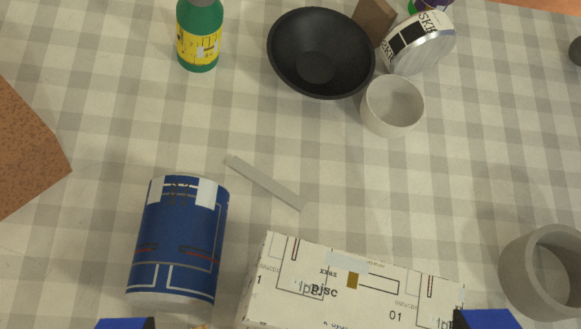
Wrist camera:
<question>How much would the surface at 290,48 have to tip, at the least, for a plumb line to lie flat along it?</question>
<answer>53°</answer>
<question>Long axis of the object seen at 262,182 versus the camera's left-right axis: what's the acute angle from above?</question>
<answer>31°</answer>
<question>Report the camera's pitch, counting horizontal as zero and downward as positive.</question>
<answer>64°</answer>
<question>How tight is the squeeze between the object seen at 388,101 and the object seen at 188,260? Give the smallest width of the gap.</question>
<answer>0.184 m</answer>
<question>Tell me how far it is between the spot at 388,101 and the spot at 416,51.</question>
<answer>0.066 m</answer>
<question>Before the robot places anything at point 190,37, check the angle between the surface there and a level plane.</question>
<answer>90°</answer>
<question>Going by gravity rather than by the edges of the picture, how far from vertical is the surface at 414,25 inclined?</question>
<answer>61°</answer>
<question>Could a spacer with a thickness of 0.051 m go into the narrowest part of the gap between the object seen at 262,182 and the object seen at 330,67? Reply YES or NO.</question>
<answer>YES</answer>
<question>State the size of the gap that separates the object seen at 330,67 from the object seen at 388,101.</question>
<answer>0.004 m</answer>
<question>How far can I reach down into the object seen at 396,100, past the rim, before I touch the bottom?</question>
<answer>0.028 m</answer>
